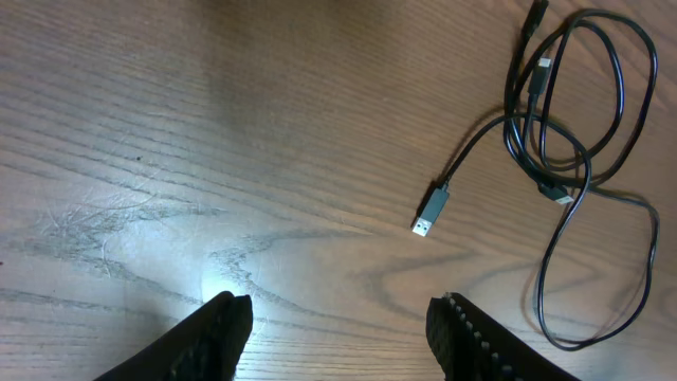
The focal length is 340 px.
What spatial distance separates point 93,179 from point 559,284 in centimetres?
42.3

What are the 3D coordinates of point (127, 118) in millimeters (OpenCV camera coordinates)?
(-118, -40, 188)

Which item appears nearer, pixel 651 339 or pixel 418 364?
pixel 418 364

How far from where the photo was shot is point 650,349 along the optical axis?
0.474 meters

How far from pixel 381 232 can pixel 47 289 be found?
0.216 metres

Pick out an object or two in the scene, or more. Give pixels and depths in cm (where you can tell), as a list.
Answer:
- silver-tipped USB plug (430,212): 26.8 cm
- wooden desk (159,126): 19.4 cm
- thin black cable (556,193)

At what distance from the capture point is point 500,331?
69 millimetres

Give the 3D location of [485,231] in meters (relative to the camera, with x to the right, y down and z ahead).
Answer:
(0.127, 0.035, 0.304)

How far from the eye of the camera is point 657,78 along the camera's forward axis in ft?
1.060

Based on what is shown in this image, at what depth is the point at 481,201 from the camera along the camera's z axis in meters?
0.292

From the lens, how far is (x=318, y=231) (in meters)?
0.248

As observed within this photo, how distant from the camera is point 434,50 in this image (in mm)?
237

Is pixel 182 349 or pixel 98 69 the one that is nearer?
pixel 182 349

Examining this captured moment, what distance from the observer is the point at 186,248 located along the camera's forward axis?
0.220 m

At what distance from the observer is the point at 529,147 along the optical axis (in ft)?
0.965

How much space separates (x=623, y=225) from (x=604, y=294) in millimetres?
87

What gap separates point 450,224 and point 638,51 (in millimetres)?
232

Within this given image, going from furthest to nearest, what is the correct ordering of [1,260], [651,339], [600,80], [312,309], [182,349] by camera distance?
[651,339] → [600,80] → [312,309] → [1,260] → [182,349]
